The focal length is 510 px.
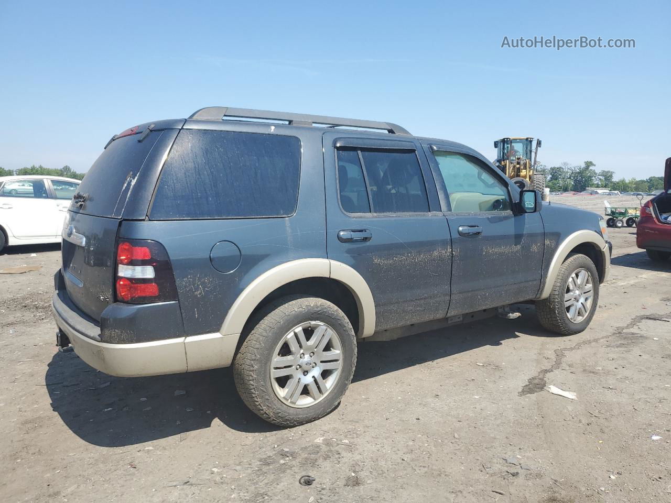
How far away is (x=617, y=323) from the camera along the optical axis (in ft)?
18.9

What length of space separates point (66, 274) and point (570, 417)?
366 centimetres

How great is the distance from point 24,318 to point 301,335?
435cm

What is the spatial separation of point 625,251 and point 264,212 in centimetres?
1126

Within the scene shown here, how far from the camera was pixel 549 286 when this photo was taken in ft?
16.1

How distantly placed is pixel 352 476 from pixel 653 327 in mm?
4440

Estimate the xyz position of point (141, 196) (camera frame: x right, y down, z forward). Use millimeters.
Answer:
(-1096, -309, 2859)

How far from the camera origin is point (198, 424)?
11.2ft

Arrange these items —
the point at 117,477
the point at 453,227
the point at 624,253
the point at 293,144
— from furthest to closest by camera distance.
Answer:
the point at 624,253 → the point at 453,227 → the point at 293,144 → the point at 117,477

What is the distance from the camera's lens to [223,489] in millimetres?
2686

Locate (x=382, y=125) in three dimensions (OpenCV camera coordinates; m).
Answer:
(0.40, -1.05, 4.23)

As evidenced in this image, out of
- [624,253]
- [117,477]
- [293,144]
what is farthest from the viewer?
[624,253]

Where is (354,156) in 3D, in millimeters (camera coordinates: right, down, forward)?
(141, -698, 3738)

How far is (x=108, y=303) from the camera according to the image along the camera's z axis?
114 inches

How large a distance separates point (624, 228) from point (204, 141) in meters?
18.2

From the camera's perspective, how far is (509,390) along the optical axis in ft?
12.9

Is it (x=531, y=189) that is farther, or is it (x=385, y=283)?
(x=531, y=189)

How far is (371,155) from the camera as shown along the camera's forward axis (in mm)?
3842

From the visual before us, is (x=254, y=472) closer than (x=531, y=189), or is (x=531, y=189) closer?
(x=254, y=472)

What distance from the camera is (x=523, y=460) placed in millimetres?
2947

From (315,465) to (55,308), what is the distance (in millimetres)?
2154

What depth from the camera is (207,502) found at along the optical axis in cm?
256

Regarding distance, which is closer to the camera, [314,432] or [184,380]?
[314,432]
